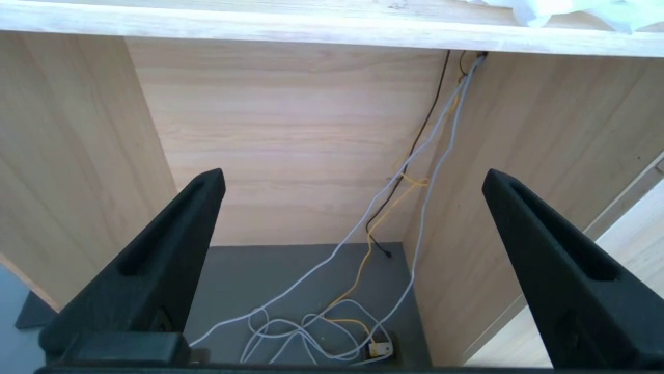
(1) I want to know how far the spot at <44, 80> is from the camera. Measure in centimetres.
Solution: 49.0 cm
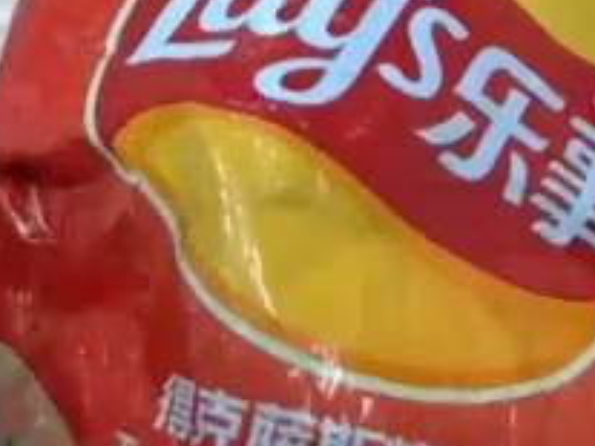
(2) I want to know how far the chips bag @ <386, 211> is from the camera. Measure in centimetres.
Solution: 12.1 cm
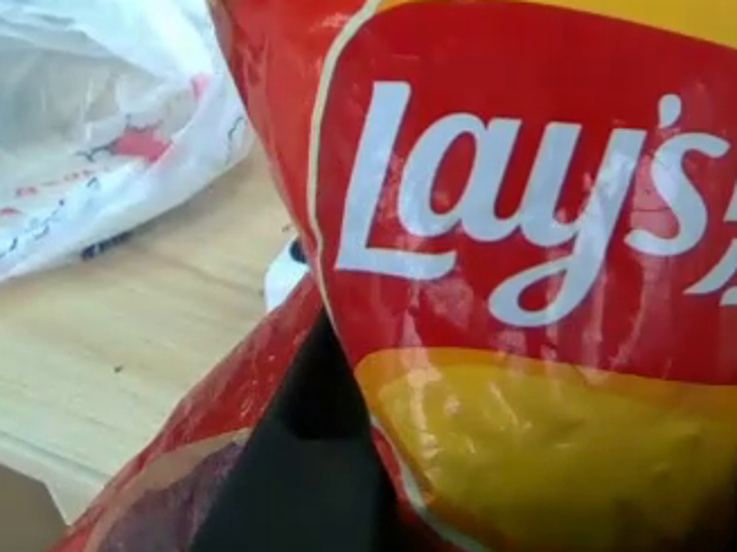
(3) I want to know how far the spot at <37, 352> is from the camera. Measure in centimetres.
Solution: 41.7 cm
